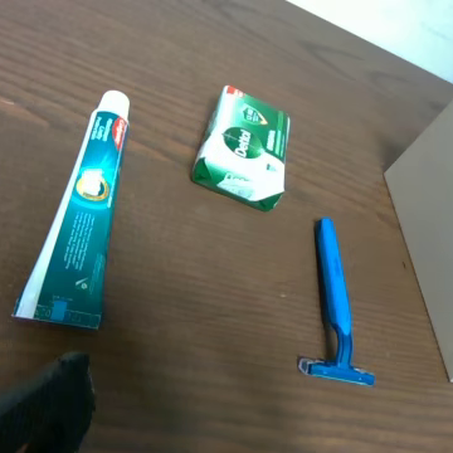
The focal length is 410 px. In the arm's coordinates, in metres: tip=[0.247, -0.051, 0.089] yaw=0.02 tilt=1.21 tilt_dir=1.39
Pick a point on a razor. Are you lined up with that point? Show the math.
Razor: pixel (335, 370)
Spot straight below the gripper: below the picture
Gap right in the picture: about 0.084 m
Gap up in the picture: about 0.046 m
Picture right, in the arm's axes = (cos(yaw), sin(yaw)) = (cos(0.02), sin(0.02)) = (1.000, 0.020)
Picture up, in the arm's axes = (-sin(yaw), cos(yaw)) = (-0.020, 1.000)
Move = gap right * picture right + gap up * picture up = 0.084 * (1.000, 0.020) + 0.046 * (-0.020, 1.000) = (0.083, 0.048) m
Target = tip + move = (0.247, -0.051) + (0.083, 0.048) = (0.330, -0.003) m
Length of the move = sqrt(0.083^2 + 0.048^2) = 0.096 m
Lined up (within 0.02 m)? 0.096 >= 0.02, so no
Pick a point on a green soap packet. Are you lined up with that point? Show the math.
Green soap packet: pixel (240, 161)
Spot straight below the gripper: below the picture
Gap right in the picture: about 0.014 m
Gap up in the picture: about 0.161 m
Picture right, in the arm's axes = (cos(yaw), sin(yaw)) = (cos(0.02), sin(0.02)) = (1.000, 0.020)
Picture up, in the arm's axes = (-sin(yaw), cos(yaw)) = (-0.020, 1.000)
Move = gap right * picture right + gap up * picture up = 0.014 * (1.000, 0.020) + 0.161 * (-0.020, 1.000) = (0.011, 0.161) m
Target = tip + move = (0.247, -0.051) + (0.011, 0.161) = (0.258, 0.110) m
Length of the move = sqrt(0.011^2 + 0.161^2) = 0.161 m
Lined up (within 0.02 m)? 0.161 >= 0.02, so no
